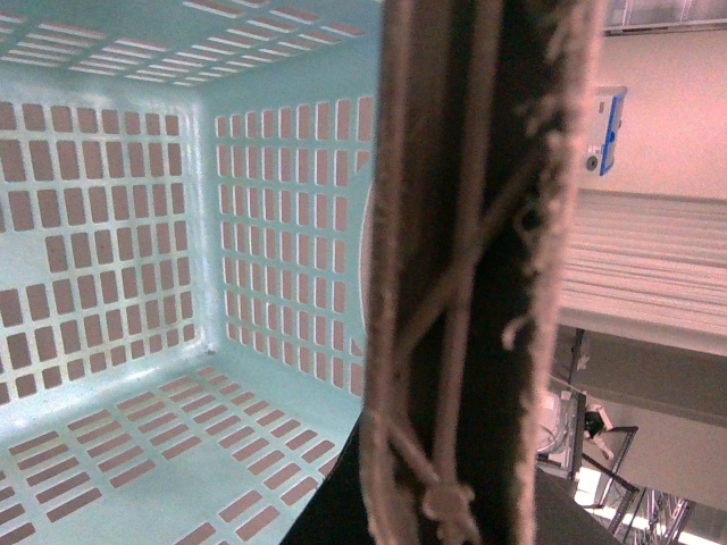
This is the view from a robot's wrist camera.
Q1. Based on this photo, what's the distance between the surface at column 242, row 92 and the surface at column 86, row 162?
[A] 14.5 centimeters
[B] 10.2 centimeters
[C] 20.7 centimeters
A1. B

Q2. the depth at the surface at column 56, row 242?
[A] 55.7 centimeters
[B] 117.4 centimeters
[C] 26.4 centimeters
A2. C

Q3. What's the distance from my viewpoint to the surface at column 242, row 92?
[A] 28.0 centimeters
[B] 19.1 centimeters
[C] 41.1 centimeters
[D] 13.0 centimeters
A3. A

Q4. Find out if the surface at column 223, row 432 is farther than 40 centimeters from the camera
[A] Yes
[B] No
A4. B

